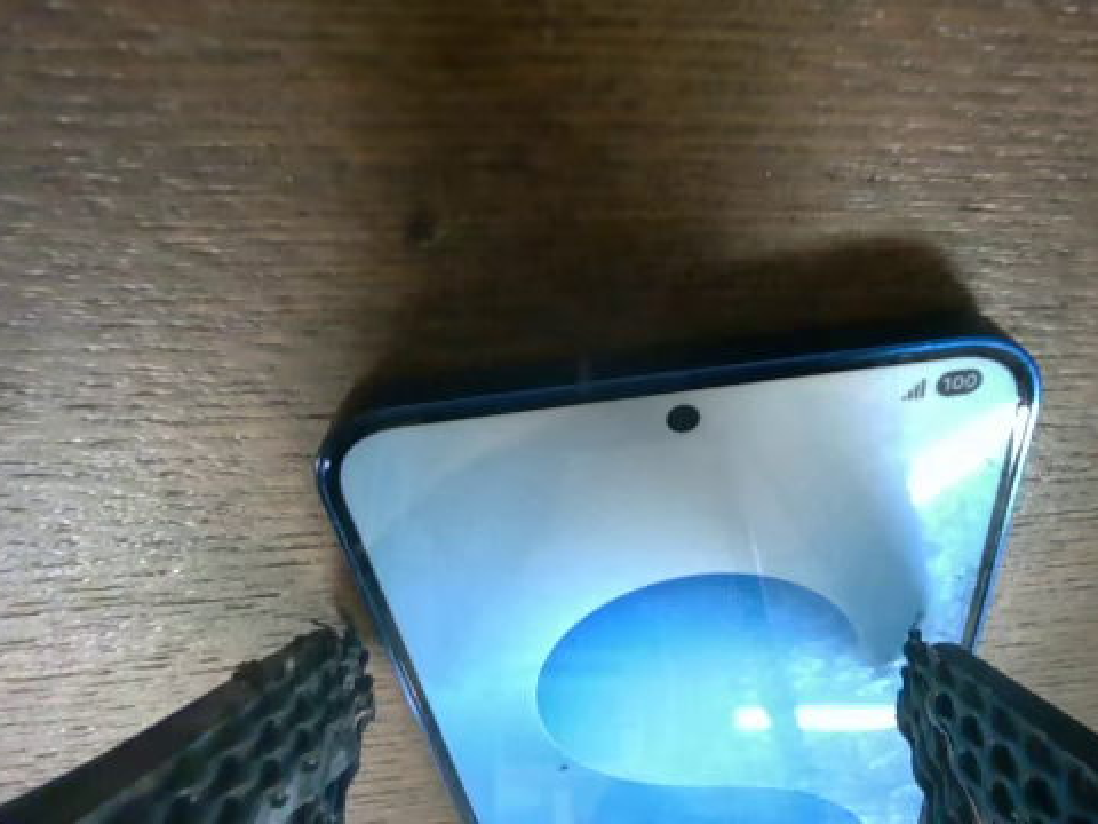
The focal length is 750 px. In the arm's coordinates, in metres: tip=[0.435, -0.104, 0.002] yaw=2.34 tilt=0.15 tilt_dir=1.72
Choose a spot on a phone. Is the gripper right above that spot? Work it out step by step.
Phone: at (659, 536)
Going straight down, the gripper lands at: (639, 663)
Gap right in the picture ≈ 0.002 m
Gap up in the picture ≈ 0.022 m
Picture right, in the arm's axes = (cos(yaw), sin(yaw)) = (cos(2.34), sin(2.34)) = (-0.696, 0.718)
Picture up, in the arm's axes = (-sin(yaw), cos(yaw)) = (-0.718, -0.696)
Move = gap right × picture right + gap up × picture up = 0.002 × (-0.696, 0.718) + 0.022 × (-0.718, -0.696) = (-0.017, -0.014) m
New position = tip + move = (0.435, -0.104) + (-0.017, -0.014) = (0.418, -0.118) m
Length of the move = √((-0.017)² + (-0.014)²) = 0.022 m
Lined up (within 0.02 m)? 0.022 ≥ 0.02, so no
